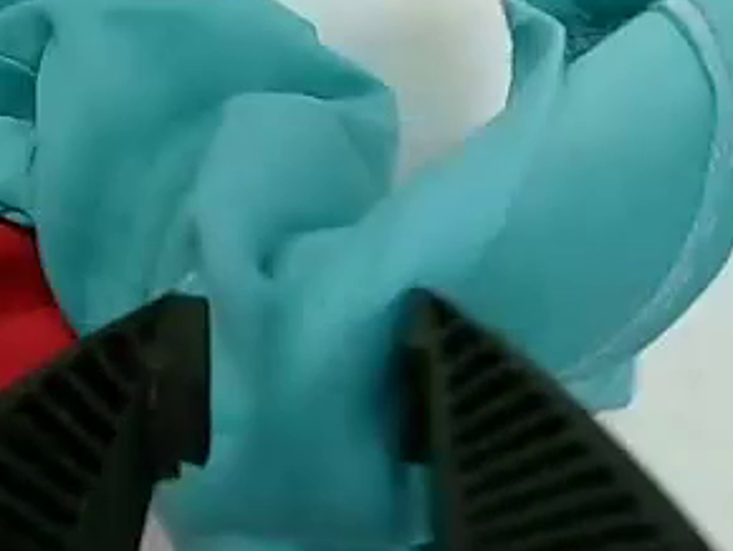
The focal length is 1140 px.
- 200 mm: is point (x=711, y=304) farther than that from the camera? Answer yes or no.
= yes
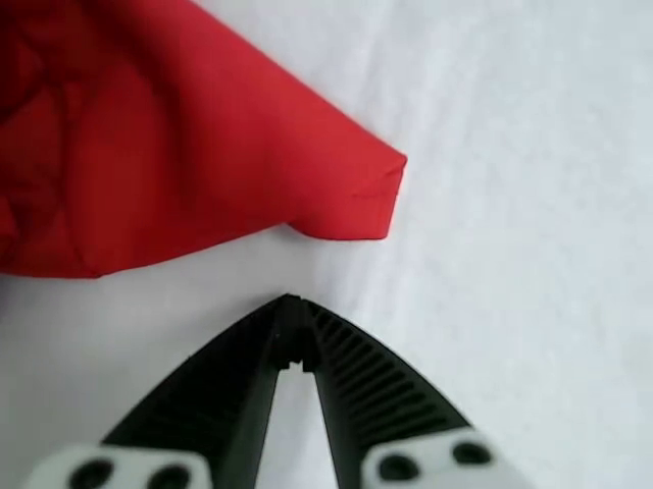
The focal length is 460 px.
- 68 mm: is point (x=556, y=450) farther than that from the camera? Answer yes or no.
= yes
